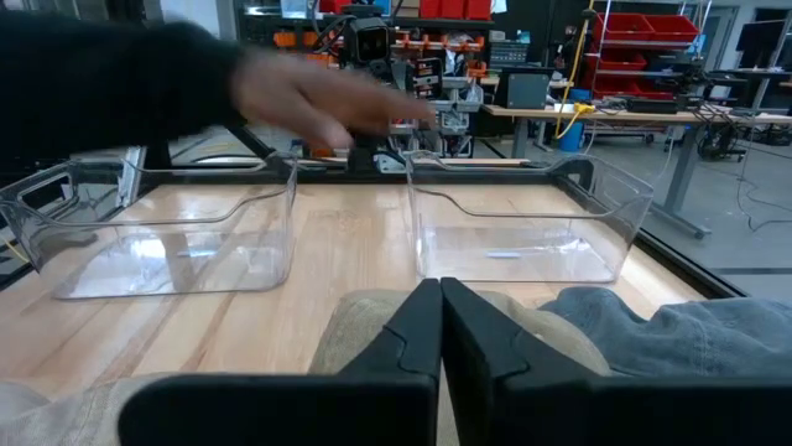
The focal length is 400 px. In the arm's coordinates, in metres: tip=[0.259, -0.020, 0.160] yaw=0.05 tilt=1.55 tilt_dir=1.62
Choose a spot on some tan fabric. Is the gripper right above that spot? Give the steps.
Tan fabric: pixel (366, 309)
Where the gripper would land: below the picture
Error right in the picture: about -0.028 m
Error up in the picture: about 0.103 m
Picture right, in the arm's axes = (cos(yaw), sin(yaw)) = (cos(0.05), sin(0.05)) = (0.999, 0.050)
Picture up, in the arm's axes = (-sin(yaw), cos(yaw)) = (-0.050, 0.999)
Move = error right * picture right + error up * picture up = -0.028 * (0.999, 0.050) + 0.103 * (-0.050, 0.999) = (-0.033, 0.101) m
Target = tip + move = (0.259, -0.020) + (-0.033, 0.101) = (0.226, 0.081) m
Length of the move = sqrt((-0.033)^2 + 0.101^2) = 0.106 m
Lined up (within 0.02 m)? 0.106 >= 0.02, so no
